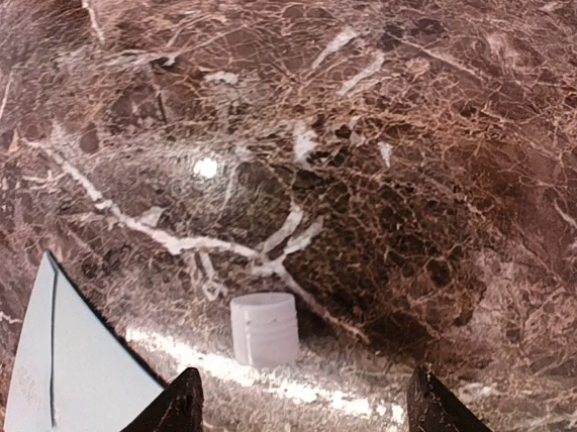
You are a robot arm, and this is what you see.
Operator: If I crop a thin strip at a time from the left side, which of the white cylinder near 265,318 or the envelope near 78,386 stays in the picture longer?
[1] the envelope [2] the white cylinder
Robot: [2]
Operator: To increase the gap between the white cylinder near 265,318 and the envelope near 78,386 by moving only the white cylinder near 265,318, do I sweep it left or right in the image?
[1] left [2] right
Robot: [2]
